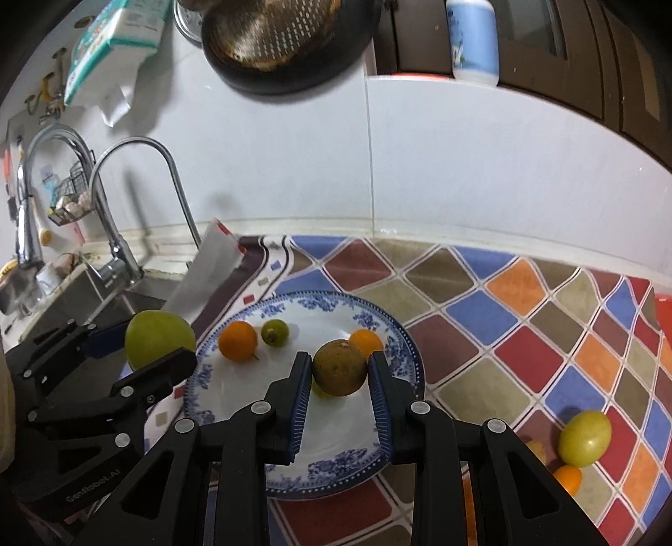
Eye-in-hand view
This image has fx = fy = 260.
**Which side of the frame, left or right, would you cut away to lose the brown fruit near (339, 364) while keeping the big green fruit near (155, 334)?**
right

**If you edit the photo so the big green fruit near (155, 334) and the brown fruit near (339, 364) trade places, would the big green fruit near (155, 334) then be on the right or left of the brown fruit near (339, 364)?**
right

